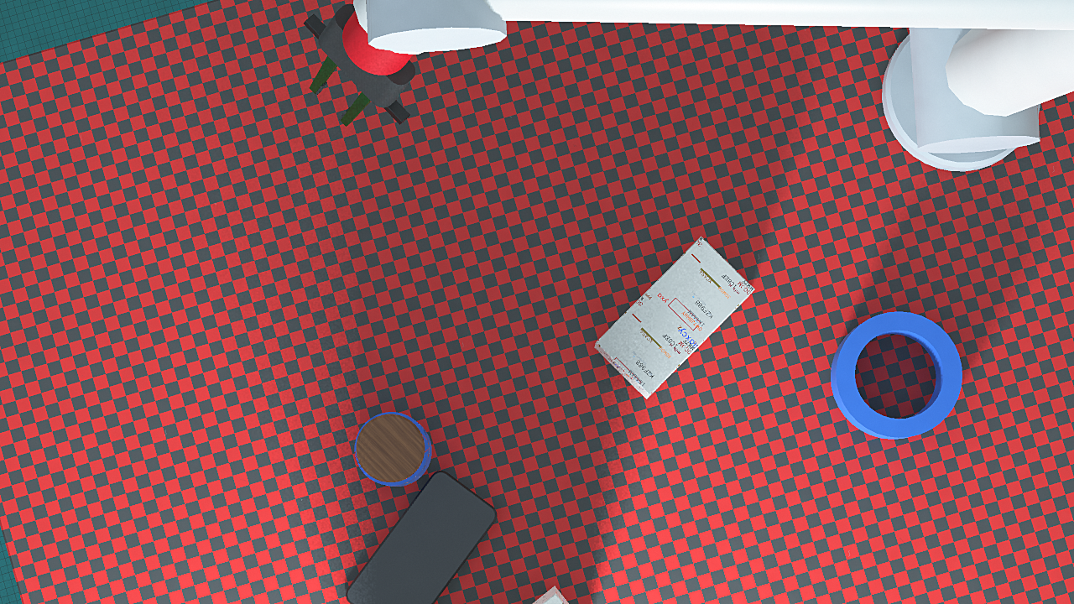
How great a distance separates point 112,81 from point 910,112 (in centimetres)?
70.0

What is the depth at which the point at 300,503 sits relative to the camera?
250.6cm

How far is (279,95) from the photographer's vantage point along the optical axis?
99.74 inches

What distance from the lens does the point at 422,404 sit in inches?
98.90

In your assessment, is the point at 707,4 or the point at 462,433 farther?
the point at 462,433

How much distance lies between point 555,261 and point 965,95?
0.39m

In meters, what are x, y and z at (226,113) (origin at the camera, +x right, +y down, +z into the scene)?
(-0.273, -0.166, 2.532)

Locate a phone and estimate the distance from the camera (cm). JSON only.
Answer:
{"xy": [424, 545], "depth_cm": 249.4}

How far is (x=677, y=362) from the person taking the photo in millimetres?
2439

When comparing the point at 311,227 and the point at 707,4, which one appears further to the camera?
the point at 311,227

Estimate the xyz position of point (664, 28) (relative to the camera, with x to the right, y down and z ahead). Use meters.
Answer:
(0.113, -0.241, 2.537)

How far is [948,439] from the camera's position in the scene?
2.51m

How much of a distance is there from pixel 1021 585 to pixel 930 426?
6.59 inches

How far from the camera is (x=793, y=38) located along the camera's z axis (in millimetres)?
2536

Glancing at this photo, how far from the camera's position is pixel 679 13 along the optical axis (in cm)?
209.1

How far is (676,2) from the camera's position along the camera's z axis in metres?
2.08

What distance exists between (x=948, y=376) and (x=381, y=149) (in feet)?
1.74
